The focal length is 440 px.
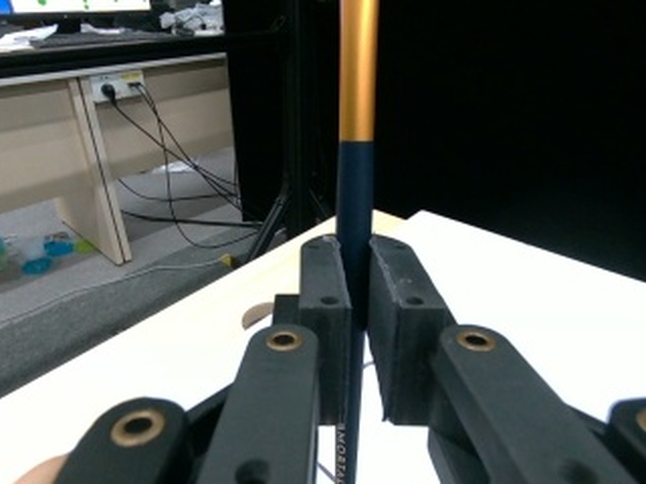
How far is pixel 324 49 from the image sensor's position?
3.878ft

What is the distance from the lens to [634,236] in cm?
82.1

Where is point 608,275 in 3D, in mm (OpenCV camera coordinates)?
(276, 32, 425)

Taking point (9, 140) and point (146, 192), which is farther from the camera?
point (146, 192)

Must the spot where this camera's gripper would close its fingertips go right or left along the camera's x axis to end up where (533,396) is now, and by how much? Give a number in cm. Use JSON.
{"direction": "right", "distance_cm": 2.0}

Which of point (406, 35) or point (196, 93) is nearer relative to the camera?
point (406, 35)

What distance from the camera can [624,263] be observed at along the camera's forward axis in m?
0.847

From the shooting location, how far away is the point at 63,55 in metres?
0.821

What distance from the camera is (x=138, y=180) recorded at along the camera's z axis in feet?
7.570

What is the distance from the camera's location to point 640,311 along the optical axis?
377 mm

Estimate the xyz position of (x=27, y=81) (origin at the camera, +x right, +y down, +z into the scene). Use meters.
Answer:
(-0.813, -0.441, 1.183)

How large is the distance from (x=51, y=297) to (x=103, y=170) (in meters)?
0.470

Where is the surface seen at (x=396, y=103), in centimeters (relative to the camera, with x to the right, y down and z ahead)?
(18.0, -33.9, 107.5)

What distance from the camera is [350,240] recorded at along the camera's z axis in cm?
10.7

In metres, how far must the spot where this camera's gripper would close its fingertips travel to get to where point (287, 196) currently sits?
1.335

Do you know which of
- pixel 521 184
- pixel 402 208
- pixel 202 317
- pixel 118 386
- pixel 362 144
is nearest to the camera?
pixel 362 144

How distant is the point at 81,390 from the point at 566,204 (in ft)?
2.914

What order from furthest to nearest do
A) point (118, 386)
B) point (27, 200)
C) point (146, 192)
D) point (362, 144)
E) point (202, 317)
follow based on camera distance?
point (146, 192)
point (27, 200)
point (202, 317)
point (118, 386)
point (362, 144)

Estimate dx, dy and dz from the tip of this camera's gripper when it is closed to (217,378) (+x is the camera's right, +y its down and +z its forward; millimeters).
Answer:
(-84, 90, 198)

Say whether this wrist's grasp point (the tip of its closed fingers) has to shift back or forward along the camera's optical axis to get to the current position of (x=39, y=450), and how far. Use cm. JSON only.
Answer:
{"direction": "forward", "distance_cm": 16.8}

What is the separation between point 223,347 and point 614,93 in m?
0.796

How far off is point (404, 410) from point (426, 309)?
21 mm

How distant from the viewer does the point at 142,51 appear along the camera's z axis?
3.040ft

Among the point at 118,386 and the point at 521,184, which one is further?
the point at 521,184

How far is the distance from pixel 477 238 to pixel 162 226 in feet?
5.373

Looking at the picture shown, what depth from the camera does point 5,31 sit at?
1.421 metres

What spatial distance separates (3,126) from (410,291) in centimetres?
146.1
